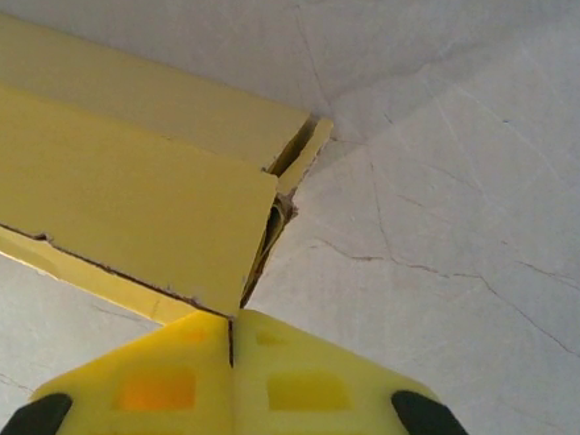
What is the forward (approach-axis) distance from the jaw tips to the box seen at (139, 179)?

27 mm

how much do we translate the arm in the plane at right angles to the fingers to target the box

left: 19 mm, then up: 17 mm

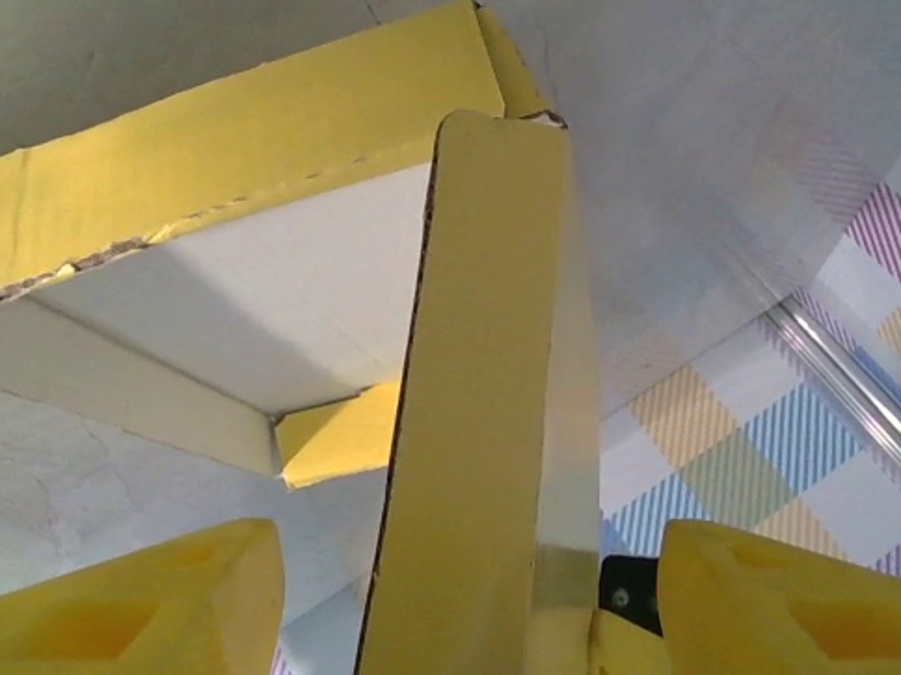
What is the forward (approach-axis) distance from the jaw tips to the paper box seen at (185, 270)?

104 mm

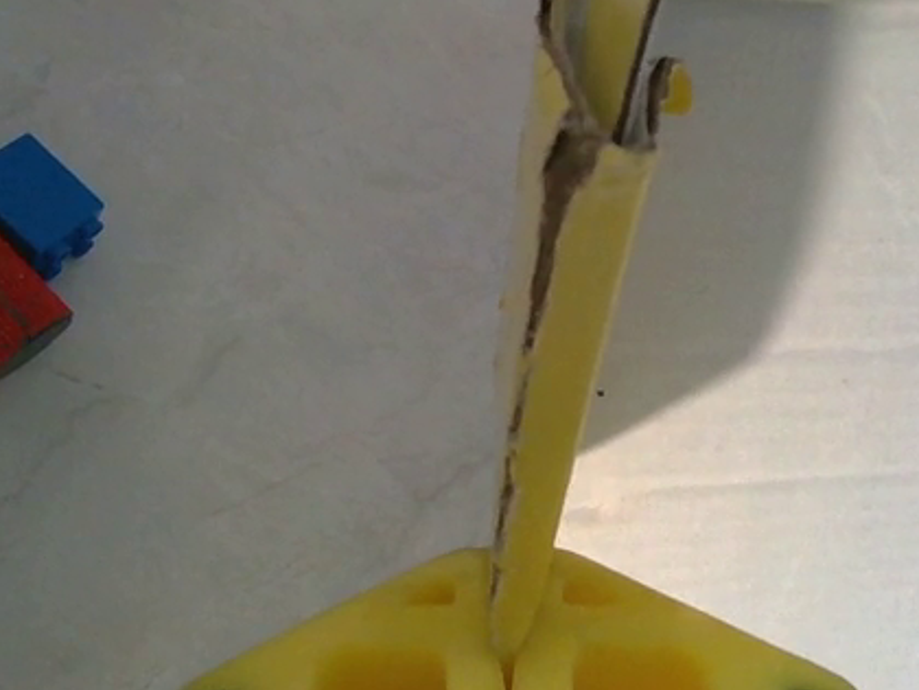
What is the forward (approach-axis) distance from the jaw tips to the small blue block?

222 mm

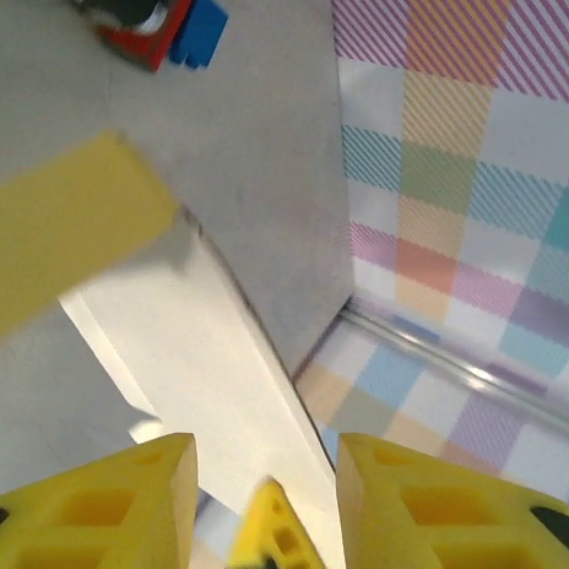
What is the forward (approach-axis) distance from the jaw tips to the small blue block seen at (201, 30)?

286 mm

